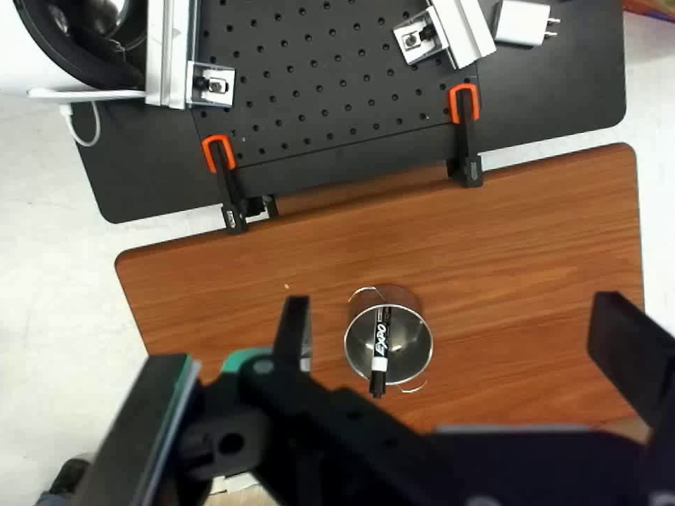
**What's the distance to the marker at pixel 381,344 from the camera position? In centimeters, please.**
56.7 centimeters

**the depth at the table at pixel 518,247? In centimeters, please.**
58.4 centimeters

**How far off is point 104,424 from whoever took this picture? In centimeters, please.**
162.4 centimeters

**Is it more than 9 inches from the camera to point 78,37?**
Yes

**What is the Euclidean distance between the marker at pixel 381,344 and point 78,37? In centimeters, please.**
43.1 centimeters

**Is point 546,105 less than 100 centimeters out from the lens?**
Yes

